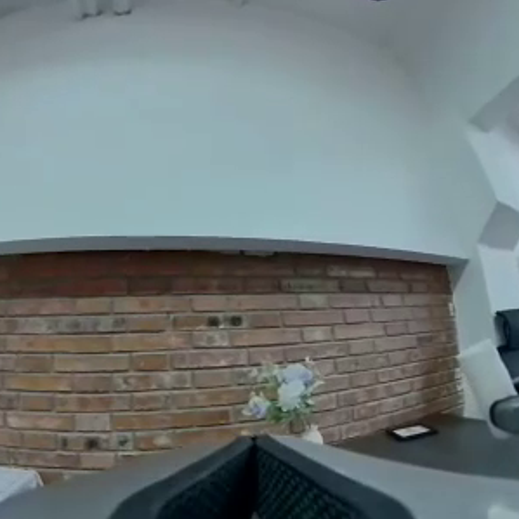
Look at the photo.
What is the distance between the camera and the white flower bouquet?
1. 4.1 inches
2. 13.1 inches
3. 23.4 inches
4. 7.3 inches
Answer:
3.
